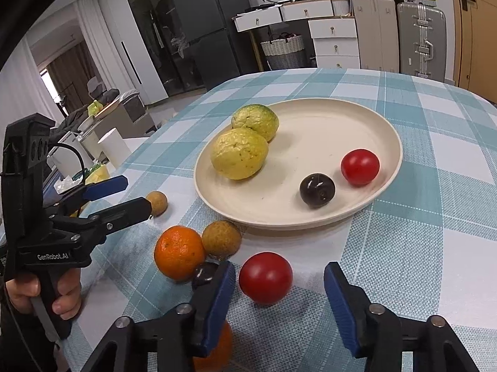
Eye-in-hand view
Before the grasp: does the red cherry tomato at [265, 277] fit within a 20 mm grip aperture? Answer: no
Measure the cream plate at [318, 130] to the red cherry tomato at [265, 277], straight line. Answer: 191 mm
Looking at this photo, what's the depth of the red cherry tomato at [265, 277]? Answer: 119 mm
